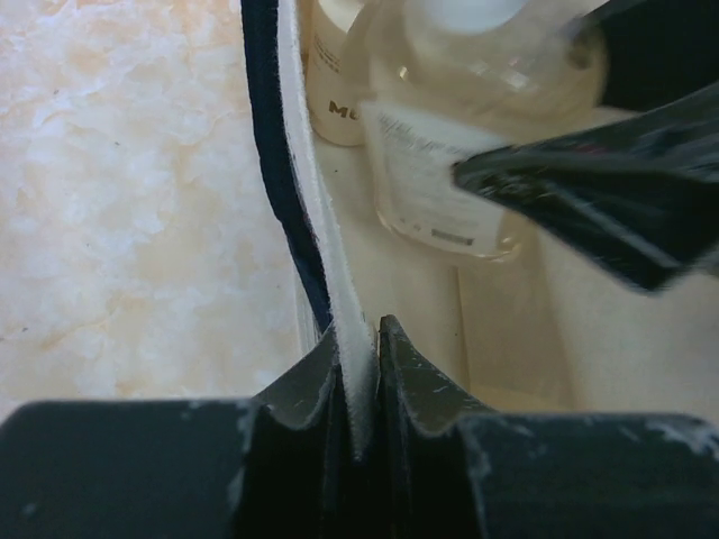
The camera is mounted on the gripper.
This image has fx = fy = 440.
Report the depth value at point (144, 246). Use inches. The depth of point (144, 246) is 12.4 inches.
Which is farther away in this picture, point (330, 19) or point (480, 316)? Of point (330, 19) and point (480, 316), the camera is farther from point (480, 316).
I want to know how far point (652, 35) is from point (144, 246). Use inches. Going straight from point (652, 35) to point (144, 246) covers 12.2 inches.
Estimate the distance that separates point (330, 19) and point (485, 103). Use inches. Taking depth into account, point (330, 19) and point (485, 103) are 5.3 inches apart.
